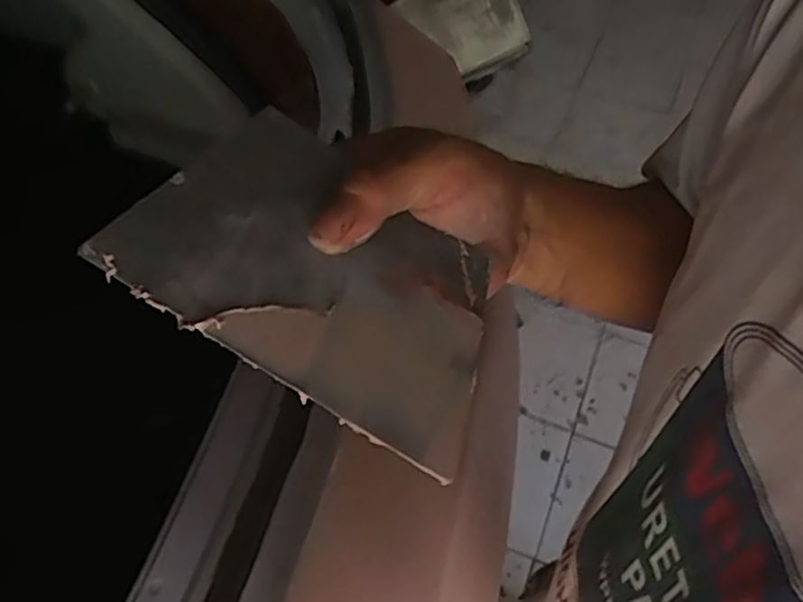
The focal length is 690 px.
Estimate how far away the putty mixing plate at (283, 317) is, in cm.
25.8
